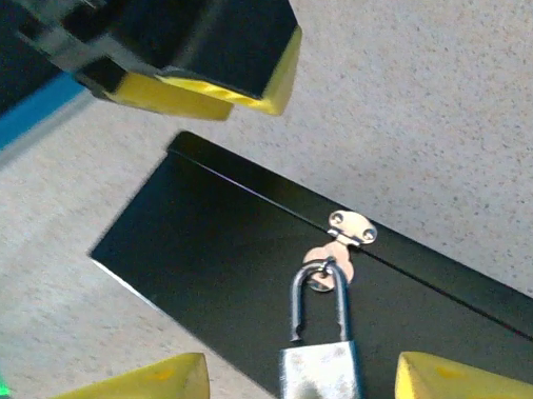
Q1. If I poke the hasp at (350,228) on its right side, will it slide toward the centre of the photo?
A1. Yes.

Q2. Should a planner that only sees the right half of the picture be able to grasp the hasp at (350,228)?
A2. Yes.

